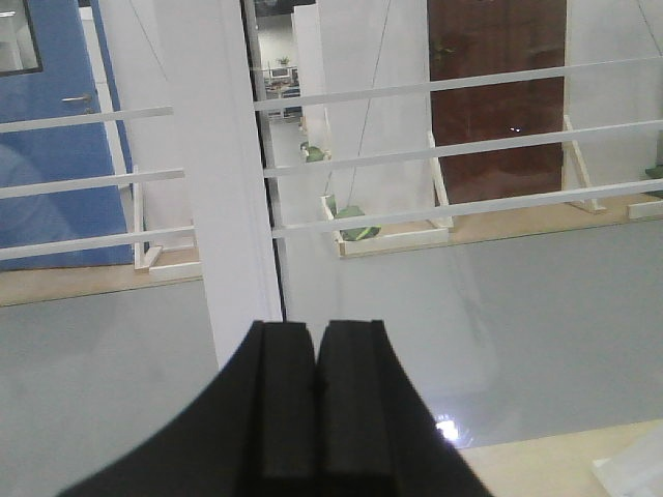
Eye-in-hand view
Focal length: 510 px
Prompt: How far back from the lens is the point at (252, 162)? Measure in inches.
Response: The depth is 19.7 inches.

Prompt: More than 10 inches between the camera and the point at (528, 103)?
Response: Yes.

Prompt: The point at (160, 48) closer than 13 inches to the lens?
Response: No.

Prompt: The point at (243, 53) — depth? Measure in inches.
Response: The camera is 18.7 inches from the point at (243, 53).

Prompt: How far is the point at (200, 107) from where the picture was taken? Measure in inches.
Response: 19.0 inches.

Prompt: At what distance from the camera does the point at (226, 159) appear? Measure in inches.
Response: That's 19.6 inches.

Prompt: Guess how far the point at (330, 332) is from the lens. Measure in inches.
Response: It's about 4.1 inches away.

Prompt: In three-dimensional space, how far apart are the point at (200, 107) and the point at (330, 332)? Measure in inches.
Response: Around 16.4 inches.

